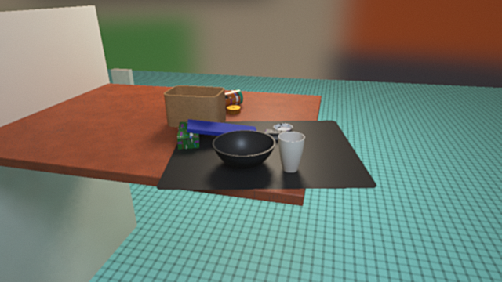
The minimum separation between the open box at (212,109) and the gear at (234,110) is 1.5 in.
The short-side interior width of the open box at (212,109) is 4.5 in.
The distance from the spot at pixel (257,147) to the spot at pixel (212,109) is 9.3 in.
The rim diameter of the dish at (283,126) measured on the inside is 2.3 in.
